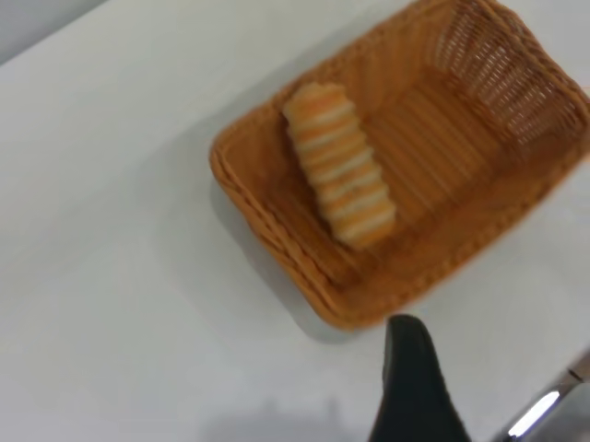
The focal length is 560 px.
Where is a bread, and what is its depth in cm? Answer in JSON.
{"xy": [339, 164], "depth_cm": 47.1}
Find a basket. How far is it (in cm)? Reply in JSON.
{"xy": [267, 198], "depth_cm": 54.0}
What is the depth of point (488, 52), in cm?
52.7
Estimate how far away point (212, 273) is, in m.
0.517
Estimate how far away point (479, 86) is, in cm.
55.4
